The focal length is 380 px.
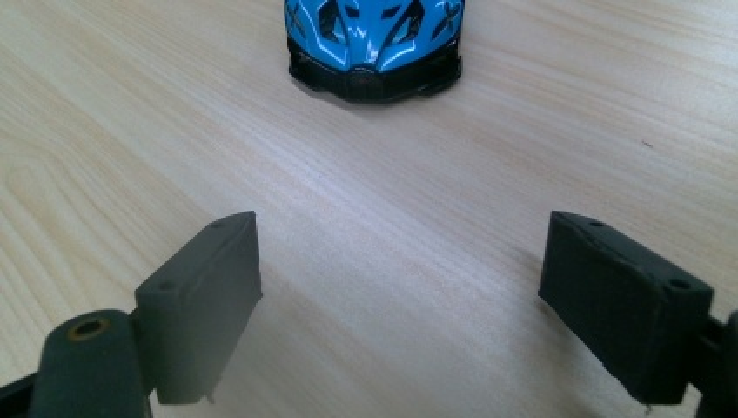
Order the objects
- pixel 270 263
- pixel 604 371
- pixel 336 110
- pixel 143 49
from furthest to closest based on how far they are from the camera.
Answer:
pixel 143 49
pixel 336 110
pixel 270 263
pixel 604 371

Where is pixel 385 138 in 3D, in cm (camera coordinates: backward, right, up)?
(-13.6, 0.6, 2.5)

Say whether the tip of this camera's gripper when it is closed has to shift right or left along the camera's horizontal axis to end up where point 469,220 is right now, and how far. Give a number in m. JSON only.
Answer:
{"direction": "right", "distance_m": 0.023}

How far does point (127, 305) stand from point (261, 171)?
0.196ft

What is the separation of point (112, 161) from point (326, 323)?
0.11 metres

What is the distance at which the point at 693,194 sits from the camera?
4.48 inches

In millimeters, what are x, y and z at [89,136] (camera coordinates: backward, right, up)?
(-153, -113, 29)

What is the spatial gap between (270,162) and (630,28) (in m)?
0.15

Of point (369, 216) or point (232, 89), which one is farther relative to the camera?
point (232, 89)

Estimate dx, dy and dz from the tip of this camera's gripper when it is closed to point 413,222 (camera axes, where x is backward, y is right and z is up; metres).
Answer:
(-0.007, 0.005, 0.002)

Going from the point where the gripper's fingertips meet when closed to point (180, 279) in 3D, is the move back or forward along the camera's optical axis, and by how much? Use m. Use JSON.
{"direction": "back", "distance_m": 0.048}

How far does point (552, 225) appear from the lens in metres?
0.08

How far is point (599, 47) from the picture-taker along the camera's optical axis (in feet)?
0.48

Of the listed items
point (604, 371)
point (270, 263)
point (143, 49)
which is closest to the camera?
point (604, 371)

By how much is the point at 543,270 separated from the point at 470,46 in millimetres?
102

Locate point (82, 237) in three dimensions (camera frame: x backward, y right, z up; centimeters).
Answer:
(-13.1, -10.0, -1.0)

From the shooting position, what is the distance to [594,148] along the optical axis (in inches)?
4.91

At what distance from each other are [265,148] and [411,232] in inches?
2.48

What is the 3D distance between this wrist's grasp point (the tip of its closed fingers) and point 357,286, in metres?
0.02

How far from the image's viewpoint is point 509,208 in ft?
0.39

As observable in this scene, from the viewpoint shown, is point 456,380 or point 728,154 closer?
point 456,380

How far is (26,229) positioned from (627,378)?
18.4 centimetres

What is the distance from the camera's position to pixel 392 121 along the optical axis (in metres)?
0.14

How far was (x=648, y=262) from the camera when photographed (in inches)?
2.57

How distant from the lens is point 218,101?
0.15 m

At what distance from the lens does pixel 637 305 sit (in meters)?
0.06

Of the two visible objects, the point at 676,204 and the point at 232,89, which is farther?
the point at 232,89
